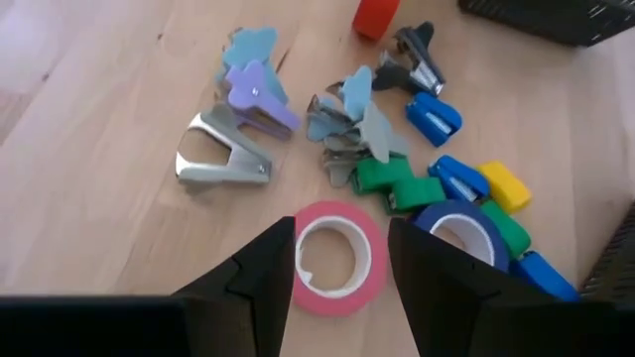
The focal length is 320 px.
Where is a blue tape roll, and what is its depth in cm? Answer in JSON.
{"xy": [466, 230], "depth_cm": 20.1}
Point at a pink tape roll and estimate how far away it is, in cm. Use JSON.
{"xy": [335, 299], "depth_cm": 16.5}
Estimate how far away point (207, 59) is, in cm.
22.7
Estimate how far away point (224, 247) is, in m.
0.187
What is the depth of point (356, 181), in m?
0.208
